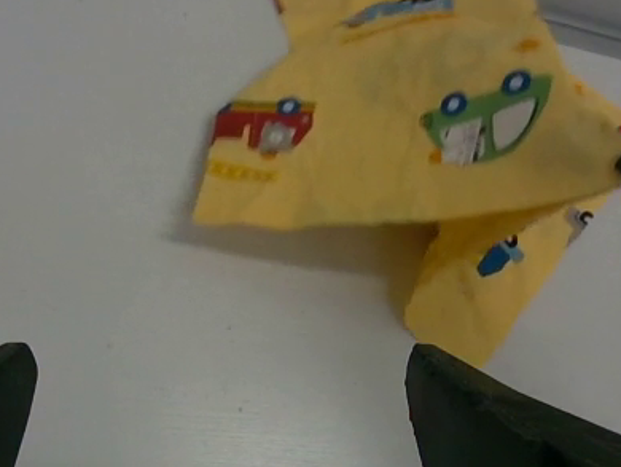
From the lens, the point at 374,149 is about 0.466m away.
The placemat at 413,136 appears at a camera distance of 0.458m.
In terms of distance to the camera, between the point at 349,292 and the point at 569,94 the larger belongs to the point at 349,292.
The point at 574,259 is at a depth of 0.587m.
